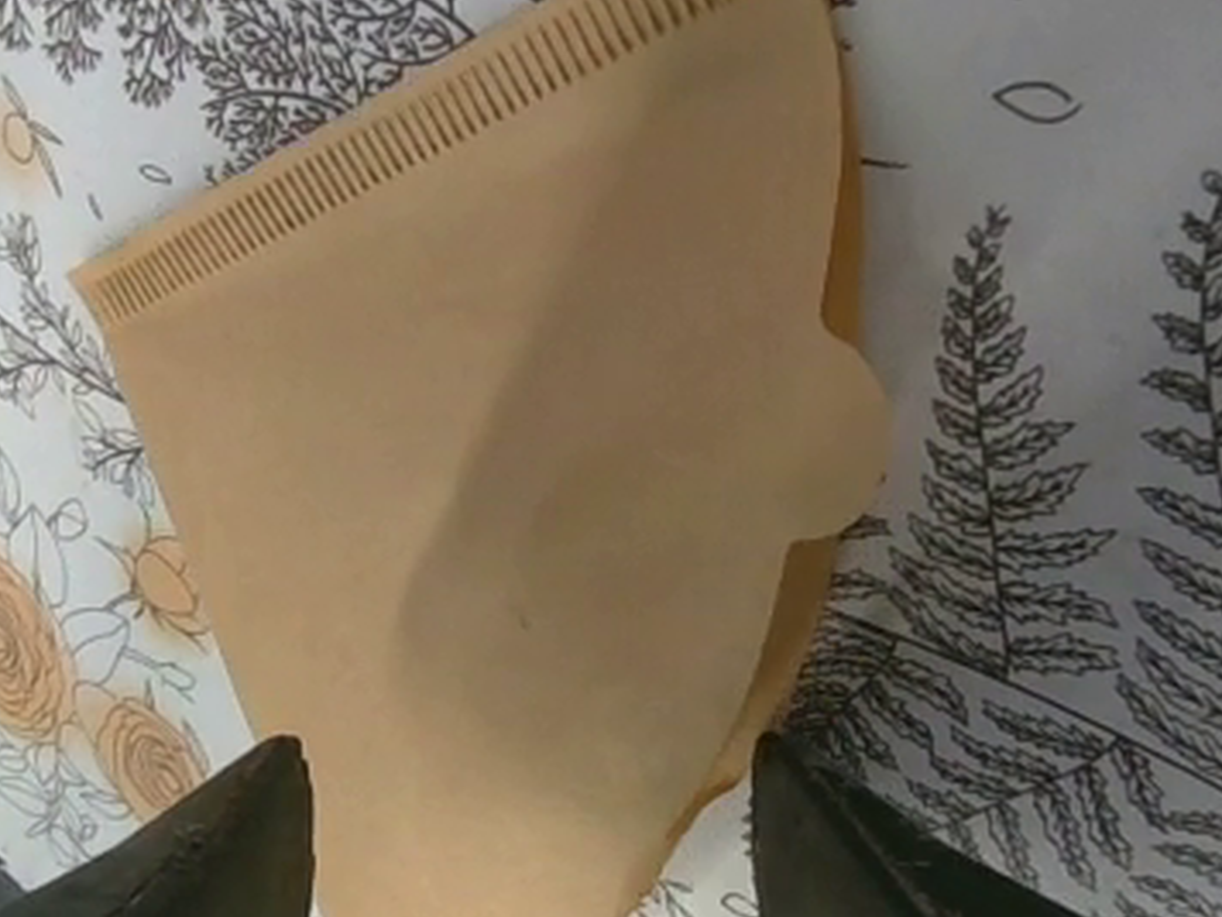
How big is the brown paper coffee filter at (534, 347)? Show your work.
Real size ≈ 8.4 cm
Opposite edges: (427, 71), (704, 785)
Size in pixels = √((704 - 427)² + (785 - 71)²) = 766 px
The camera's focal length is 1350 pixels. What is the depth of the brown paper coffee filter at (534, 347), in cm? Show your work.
Distance = focal length · real size / size in pixels = 1350 · 8.4 / 766 = 14.8 cm
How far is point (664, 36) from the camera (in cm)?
12.6
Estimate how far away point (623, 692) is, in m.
0.15
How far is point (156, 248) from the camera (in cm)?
17.7
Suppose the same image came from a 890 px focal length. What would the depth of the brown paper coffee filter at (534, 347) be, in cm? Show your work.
Distance = focal length · real size / size in pixels = 890 · 8.4 / 766 = 9.8 cm
